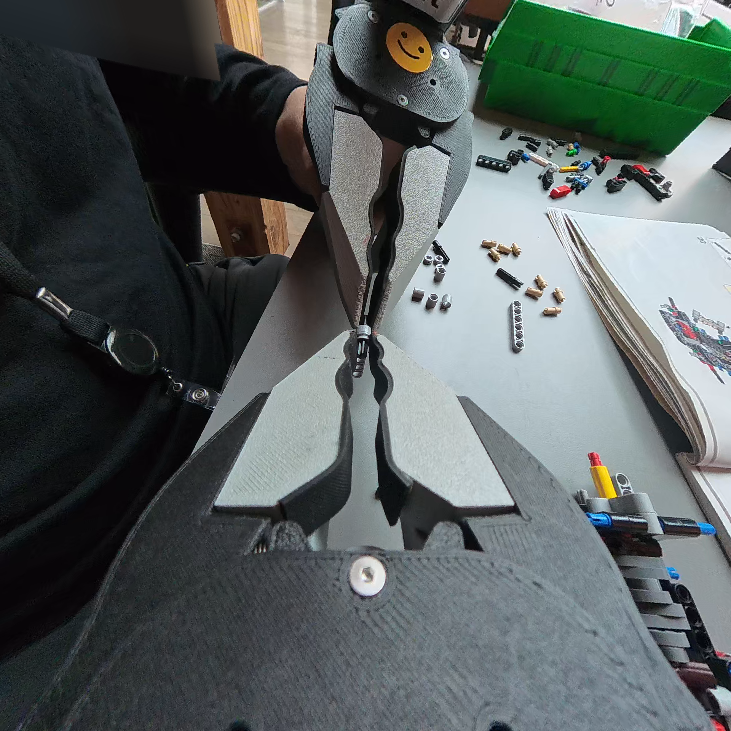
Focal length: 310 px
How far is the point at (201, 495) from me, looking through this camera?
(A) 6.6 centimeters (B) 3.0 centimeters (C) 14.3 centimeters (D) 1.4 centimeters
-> A
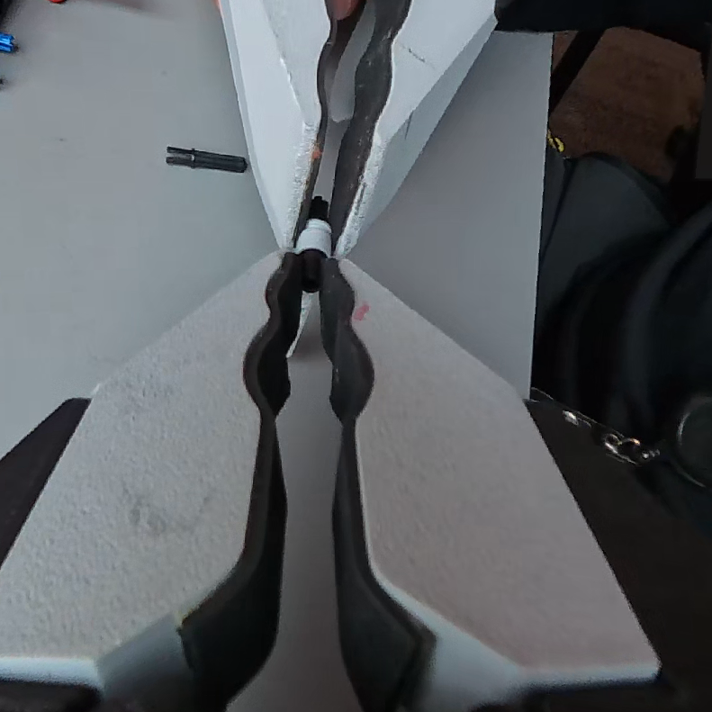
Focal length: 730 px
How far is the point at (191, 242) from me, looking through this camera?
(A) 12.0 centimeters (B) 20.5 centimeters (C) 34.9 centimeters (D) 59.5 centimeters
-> B
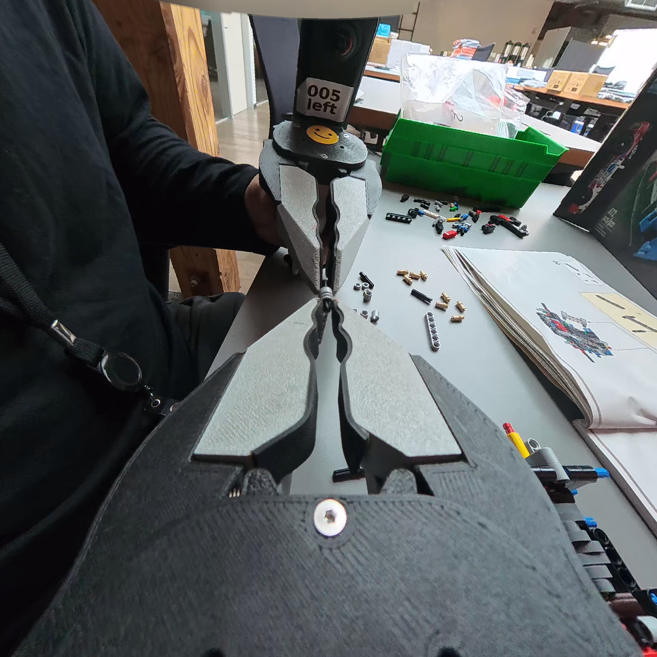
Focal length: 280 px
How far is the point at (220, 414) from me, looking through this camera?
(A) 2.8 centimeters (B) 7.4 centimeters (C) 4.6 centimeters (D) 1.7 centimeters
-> B
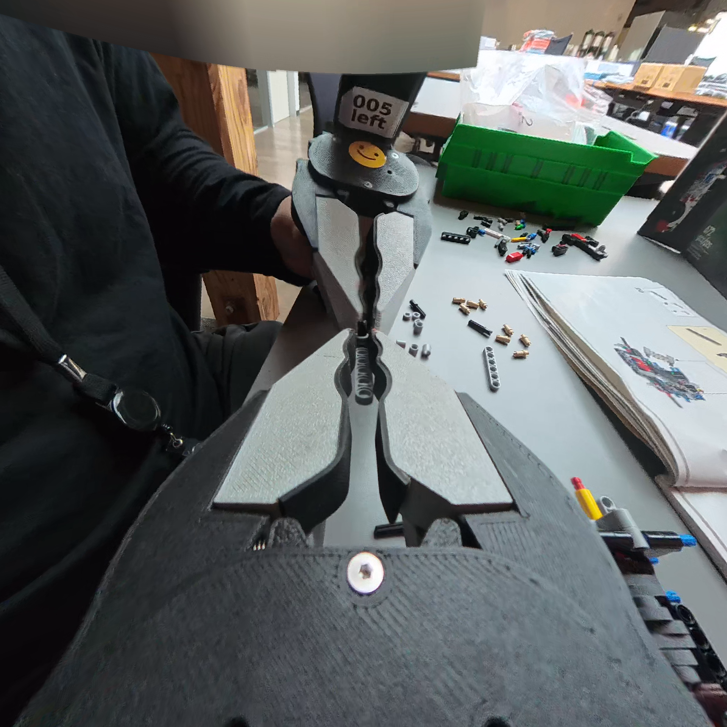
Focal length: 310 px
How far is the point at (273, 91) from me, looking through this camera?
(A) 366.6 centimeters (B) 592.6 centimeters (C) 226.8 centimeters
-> A
